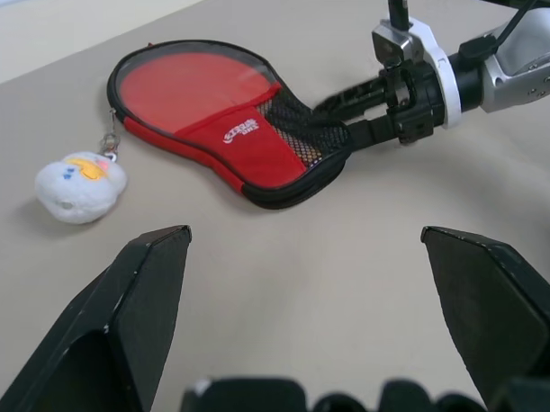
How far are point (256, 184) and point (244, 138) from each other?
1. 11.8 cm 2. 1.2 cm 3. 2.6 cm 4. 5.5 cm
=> 4. 5.5 cm
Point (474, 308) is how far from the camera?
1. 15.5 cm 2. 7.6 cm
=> 2. 7.6 cm
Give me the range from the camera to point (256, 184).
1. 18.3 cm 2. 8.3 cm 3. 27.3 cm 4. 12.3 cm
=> 3. 27.3 cm
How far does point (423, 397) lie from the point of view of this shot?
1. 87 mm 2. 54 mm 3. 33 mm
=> 2. 54 mm
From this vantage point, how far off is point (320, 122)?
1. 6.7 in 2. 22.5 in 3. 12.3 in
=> 3. 12.3 in
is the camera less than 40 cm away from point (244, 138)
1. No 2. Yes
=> 2. Yes
